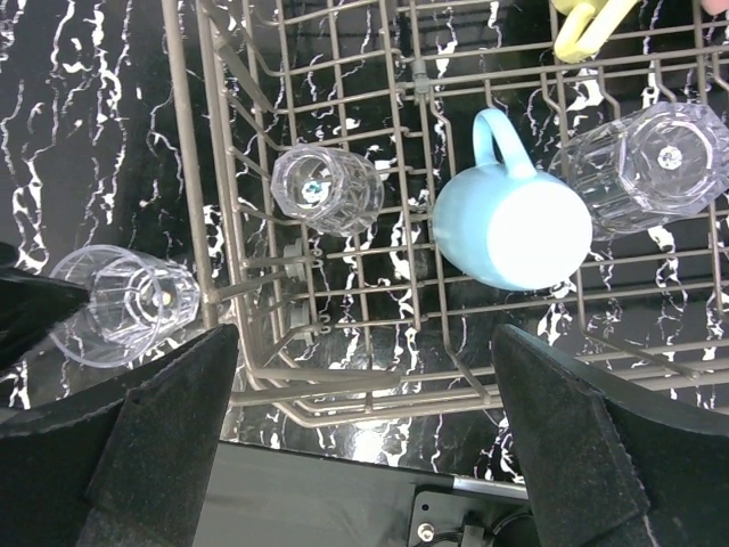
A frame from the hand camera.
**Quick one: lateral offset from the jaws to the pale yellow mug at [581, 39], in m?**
0.146 metres right.

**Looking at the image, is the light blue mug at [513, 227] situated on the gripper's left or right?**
Easy: right.

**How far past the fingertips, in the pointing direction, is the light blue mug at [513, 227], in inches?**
3.6 inches along the approach axis.

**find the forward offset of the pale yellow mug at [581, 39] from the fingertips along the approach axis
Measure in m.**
About 0.234 metres along the axis.

